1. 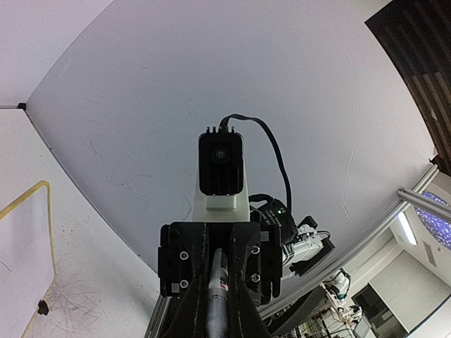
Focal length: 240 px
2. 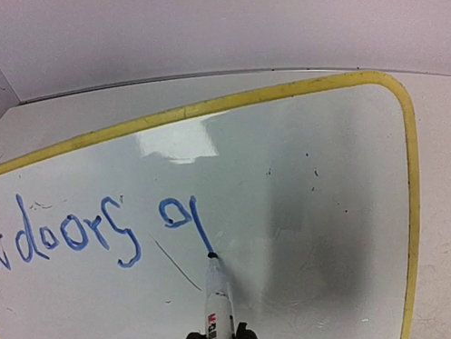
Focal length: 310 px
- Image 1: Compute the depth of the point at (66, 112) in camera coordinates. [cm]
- Approx. 61.0cm.
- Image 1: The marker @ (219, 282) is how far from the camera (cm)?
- Approx. 9.2cm.
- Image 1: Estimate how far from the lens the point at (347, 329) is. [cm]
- Approx. 186.2cm.
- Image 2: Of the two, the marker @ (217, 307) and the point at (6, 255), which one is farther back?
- The point at (6, 255).
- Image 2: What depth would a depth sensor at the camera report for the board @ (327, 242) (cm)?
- Approx. 13.4cm.
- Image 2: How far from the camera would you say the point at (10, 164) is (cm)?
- Approx. 13.9cm.
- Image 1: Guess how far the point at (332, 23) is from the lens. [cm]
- Approx. 55.4cm.
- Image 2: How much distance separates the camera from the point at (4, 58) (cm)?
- Approx. 64.8cm.
